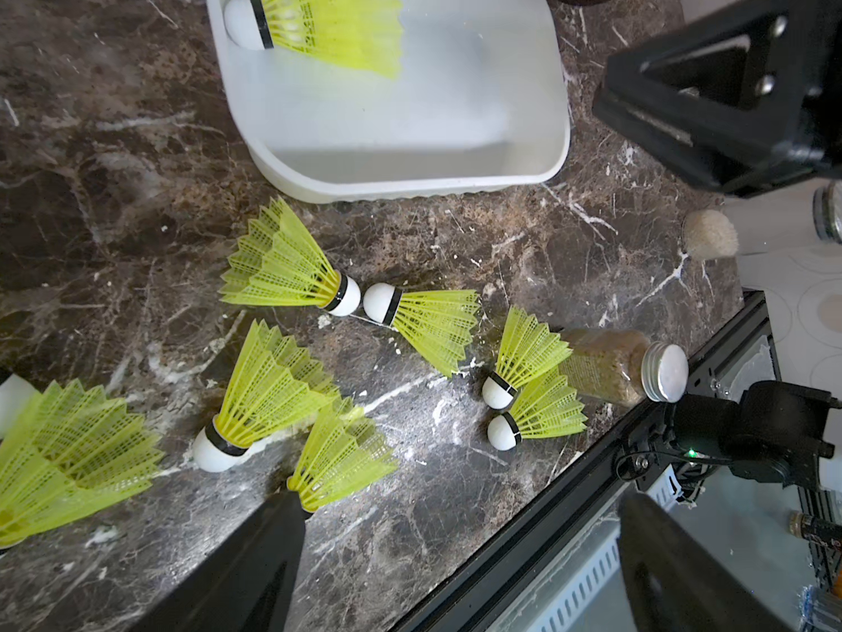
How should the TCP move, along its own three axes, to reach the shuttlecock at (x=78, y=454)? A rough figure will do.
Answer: 20 centimeters left / 7 centimeters down / 8 centimeters forward
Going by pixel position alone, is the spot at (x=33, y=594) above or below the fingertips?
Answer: Below
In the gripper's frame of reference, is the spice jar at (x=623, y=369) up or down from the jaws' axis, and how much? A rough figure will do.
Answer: 10 centimeters down
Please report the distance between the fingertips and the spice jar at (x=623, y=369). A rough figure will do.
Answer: 24 centimeters
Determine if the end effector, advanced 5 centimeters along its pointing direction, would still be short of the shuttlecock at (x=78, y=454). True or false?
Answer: True
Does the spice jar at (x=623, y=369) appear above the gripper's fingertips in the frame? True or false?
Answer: True
